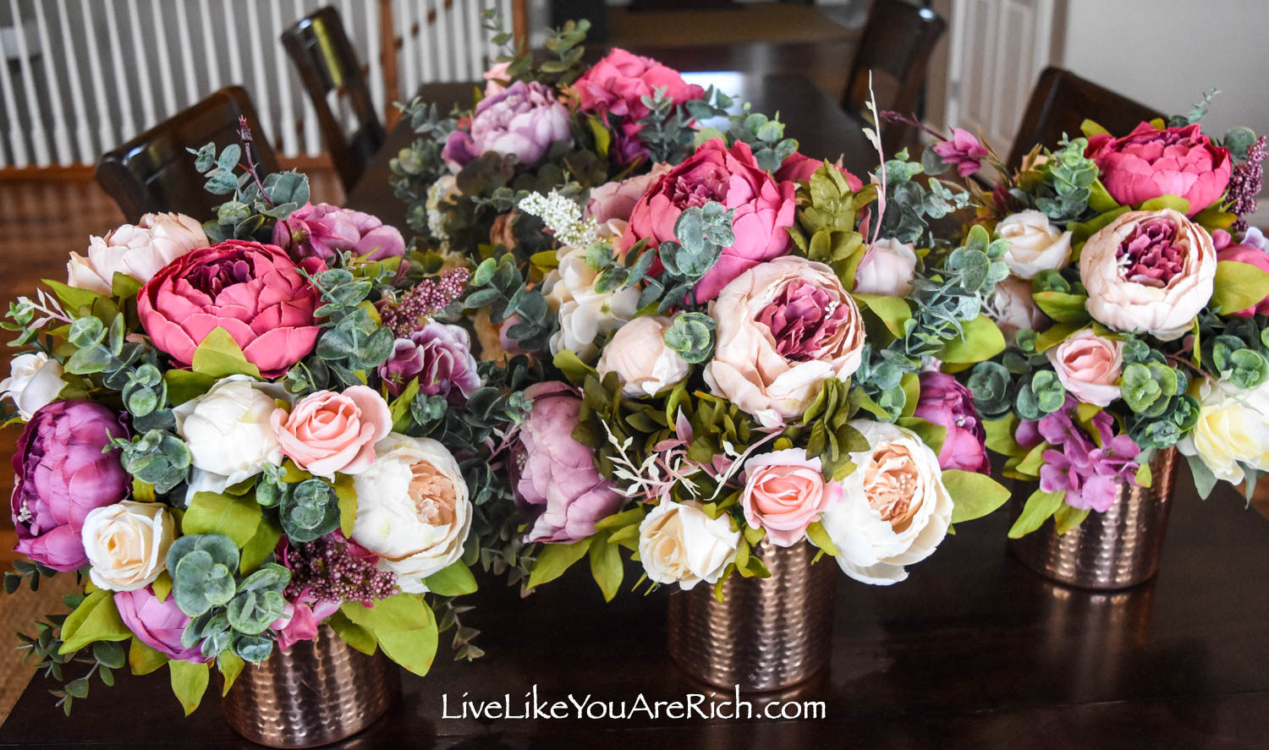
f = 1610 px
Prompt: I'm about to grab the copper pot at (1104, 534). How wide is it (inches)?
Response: 4.3

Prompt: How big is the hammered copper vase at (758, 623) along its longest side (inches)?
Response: 5.0

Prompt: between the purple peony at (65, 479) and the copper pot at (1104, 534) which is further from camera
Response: copper pot

